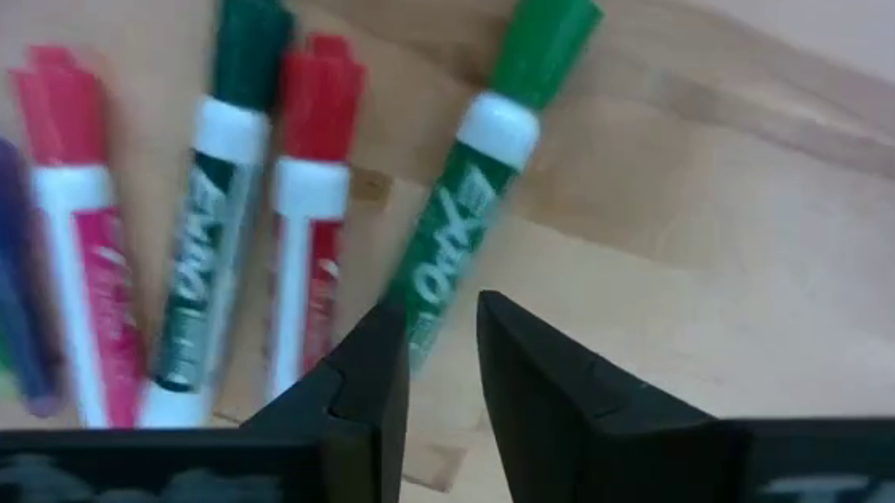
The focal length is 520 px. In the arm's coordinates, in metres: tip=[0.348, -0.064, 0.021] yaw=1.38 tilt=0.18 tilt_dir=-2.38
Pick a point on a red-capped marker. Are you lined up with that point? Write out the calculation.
Red-capped marker: at (307, 210)
Spot straight below the gripper: (458, 288)
Gap right in the image ~ -0.037 m
Gap up in the image ~ 0.017 m
Image right, in the arm's axes = (cos(yaw), sin(yaw)) = (cos(1.38), sin(1.38)) = (0.190, 0.982)
Image up, in the arm's axes = (-sin(yaw), cos(yaw)) = (-0.982, 0.190)
Move = gap right * image right + gap up * image up = -0.037 * (0.190, 0.982) + 0.017 * (-0.982, 0.190) = (-0.024, -0.033) m
Goal = tip + move = (0.348, -0.064) + (-0.024, -0.033) = (0.324, -0.097) m
Distance to move = sqrt((-0.024)**2 + (-0.033)**2) = 0.041 m
Lined up (within 0.02 m)? 0.041 >= 0.02, so no
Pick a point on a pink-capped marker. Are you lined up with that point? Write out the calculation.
Pink-capped marker: at (63, 218)
Spot straight below the gripper: (458, 288)
Gap right in the image ~ -0.101 m
Gap up in the image ~ 0.014 m
Image right, in the arm's axes = (cos(yaw), sin(yaw)) = (cos(1.38), sin(1.38)) = (0.190, 0.982)
Image up, in the arm's axes = (-sin(yaw), cos(yaw)) = (-0.982, 0.190)
Move = gap right * image right + gap up * image up = -0.101 * (0.190, 0.982) + 0.014 * (-0.982, 0.190) = (-0.033, -0.097) m
Goal = tip + move = (0.348, -0.064) + (-0.033, -0.097) = (0.315, -0.161) m
Distance to move = sqrt((-0.033)**2 + (-0.097)**2) = 0.102 m
Lined up (within 0.02 m)? 0.102 >= 0.02, so no
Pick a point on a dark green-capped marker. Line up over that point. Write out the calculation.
Dark green-capped marker: at (220, 202)
Spot straight below the gripper: (458, 288)
Gap right in the image ~ -0.059 m
Gap up in the image ~ 0.019 m
Image right, in the arm's axes = (cos(yaw), sin(yaw)) = (cos(1.38), sin(1.38)) = (0.190, 0.982)
Image up, in the arm's axes = (-sin(yaw), cos(yaw)) = (-0.982, 0.190)
Move = gap right * image right + gap up * image up = -0.059 * (0.190, 0.982) + 0.019 * (-0.982, 0.190) = (-0.030, -0.054) m
Goal = tip + move = (0.348, -0.064) + (-0.030, -0.054) = (0.318, -0.118) m
Distance to move = sqrt((-0.030)**2 + (-0.054)**2) = 0.062 m
Lined up already (within 0.02 m)? 0.062 >= 0.02, so no
